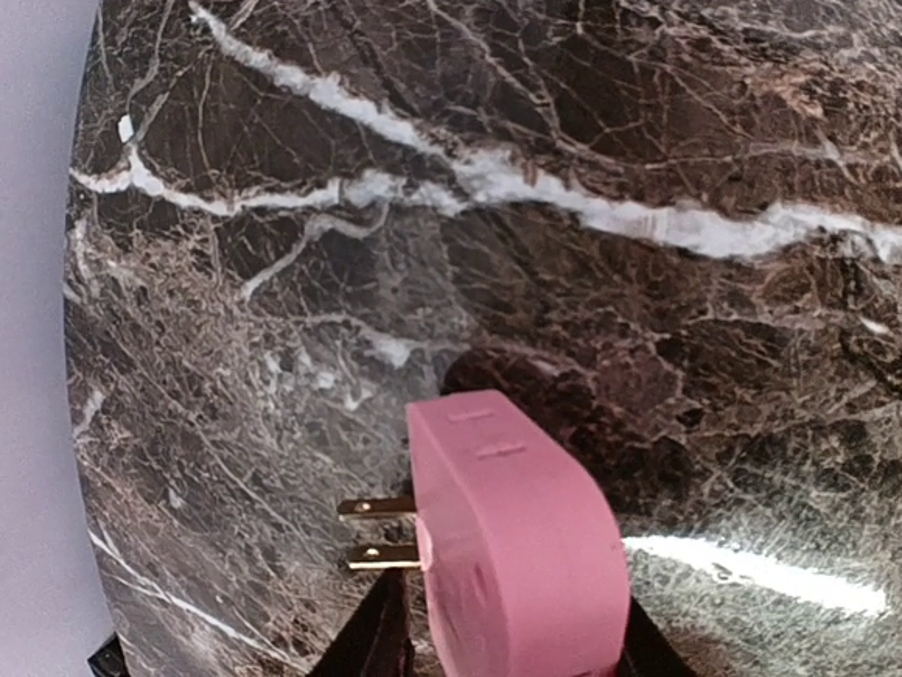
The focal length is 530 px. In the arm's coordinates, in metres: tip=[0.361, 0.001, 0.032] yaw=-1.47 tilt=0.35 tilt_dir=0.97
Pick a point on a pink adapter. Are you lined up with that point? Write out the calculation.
Pink adapter: at (520, 540)
Spot straight below the gripper: (518, 536)
Error right in the image ≈ 0.010 m
Error up in the image ≈ 0.034 m
Image right, in the arm's axes = (cos(yaw), sin(yaw)) = (cos(-1.47), sin(-1.47)) = (0.101, -0.995)
Image up, in the arm's axes = (-sin(yaw), cos(yaw)) = (0.995, 0.101)
Move = error right * image right + error up * image up = 0.010 * (0.101, -0.995) + 0.034 * (0.995, 0.101) = (0.035, -0.007) m
Target = tip + move = (0.361, 0.001) + (0.035, -0.007) = (0.396, -0.006) m
Distance to move = sqrt(0.035^2 + (-0.007)^2) = 0.036 m
Lined up (within 0.02 m)? 0.036 >= 0.02, so no
